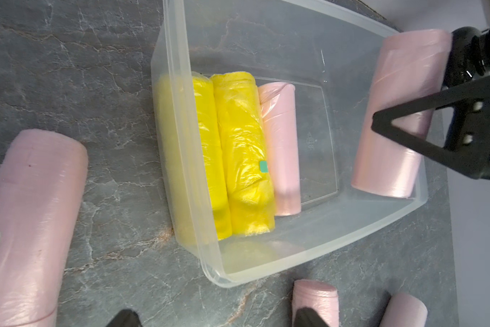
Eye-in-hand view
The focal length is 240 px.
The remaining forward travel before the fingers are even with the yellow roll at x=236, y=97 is 16.6 centimeters.
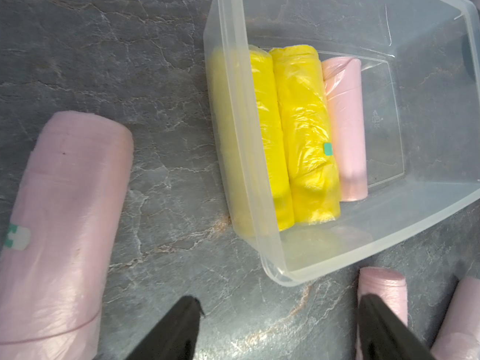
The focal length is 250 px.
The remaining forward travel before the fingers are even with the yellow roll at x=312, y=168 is 11.6 centimeters.
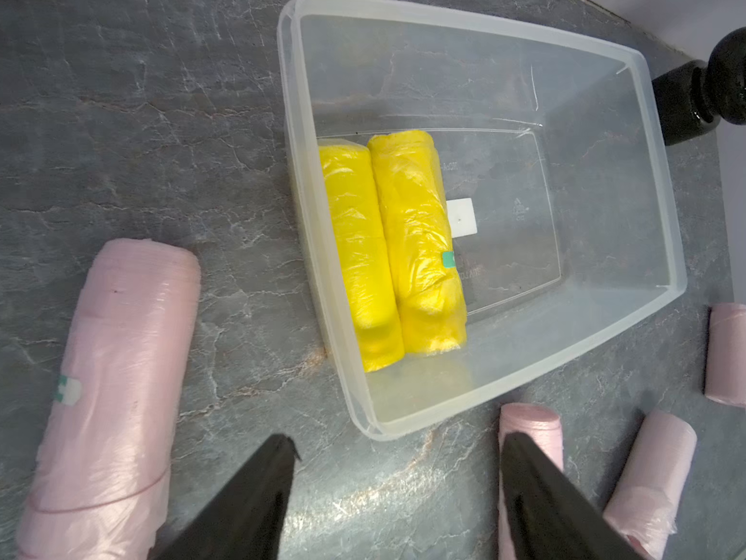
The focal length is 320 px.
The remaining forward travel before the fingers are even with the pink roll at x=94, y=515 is 1.4 centimeters.
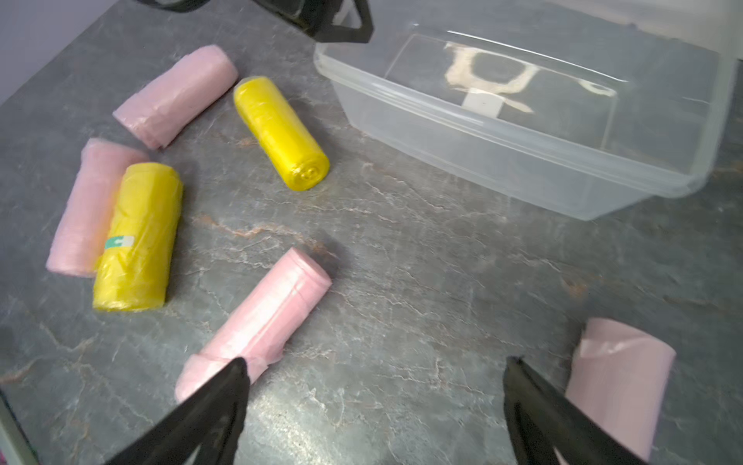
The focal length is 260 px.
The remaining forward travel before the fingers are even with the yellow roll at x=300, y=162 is 19.1 centimeters.
